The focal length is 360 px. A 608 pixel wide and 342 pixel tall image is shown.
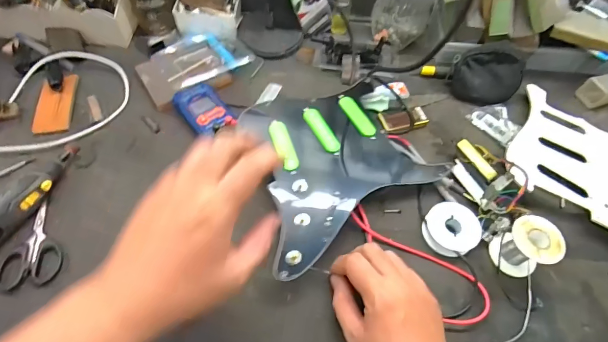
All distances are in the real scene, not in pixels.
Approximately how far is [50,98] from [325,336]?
0.510m

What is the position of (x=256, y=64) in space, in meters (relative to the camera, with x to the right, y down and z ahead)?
(-0.079, -0.174, 0.582)

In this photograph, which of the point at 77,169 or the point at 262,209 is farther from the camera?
the point at 77,169

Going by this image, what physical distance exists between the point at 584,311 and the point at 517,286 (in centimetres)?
7.4

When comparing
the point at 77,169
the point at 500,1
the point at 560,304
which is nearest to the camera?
the point at 560,304

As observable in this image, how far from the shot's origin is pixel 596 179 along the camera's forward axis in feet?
1.560

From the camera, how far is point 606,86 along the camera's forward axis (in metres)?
0.549

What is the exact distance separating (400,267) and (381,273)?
31 mm

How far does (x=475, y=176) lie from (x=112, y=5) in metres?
0.585

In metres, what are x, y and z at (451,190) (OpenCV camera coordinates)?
(0.190, 0.026, 0.463)

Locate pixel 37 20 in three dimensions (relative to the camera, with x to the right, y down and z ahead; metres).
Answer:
(-0.451, -0.254, 0.590)

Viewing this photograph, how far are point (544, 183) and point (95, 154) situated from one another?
1.943 ft

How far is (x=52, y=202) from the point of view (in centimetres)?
44.3

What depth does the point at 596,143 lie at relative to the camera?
1.692ft

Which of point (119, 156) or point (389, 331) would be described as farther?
point (119, 156)

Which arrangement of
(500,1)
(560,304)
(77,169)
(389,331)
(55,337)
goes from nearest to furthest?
(55,337) → (389,331) → (560,304) → (77,169) → (500,1)

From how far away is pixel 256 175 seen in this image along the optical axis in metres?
0.271

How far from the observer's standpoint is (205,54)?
582 millimetres

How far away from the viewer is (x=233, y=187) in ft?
0.867

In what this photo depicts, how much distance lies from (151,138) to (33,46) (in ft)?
0.939

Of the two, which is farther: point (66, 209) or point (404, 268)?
point (66, 209)

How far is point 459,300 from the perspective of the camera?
405mm

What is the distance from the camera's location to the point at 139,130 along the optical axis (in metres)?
0.508
